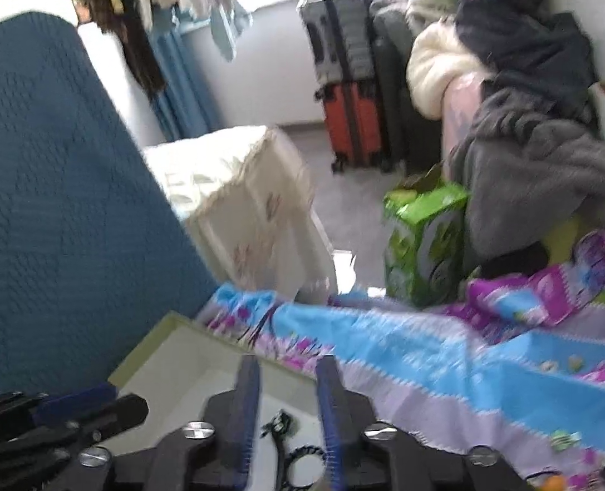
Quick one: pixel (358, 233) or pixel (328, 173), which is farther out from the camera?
pixel (328, 173)
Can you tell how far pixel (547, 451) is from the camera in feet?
0.8 feet
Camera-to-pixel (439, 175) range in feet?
2.6 feet
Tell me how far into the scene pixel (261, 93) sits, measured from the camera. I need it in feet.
7.1 feet
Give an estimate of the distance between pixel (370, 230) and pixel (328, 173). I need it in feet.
1.7 feet
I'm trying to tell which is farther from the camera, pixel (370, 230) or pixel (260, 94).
pixel (260, 94)
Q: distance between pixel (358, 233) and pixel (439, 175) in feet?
1.7 feet
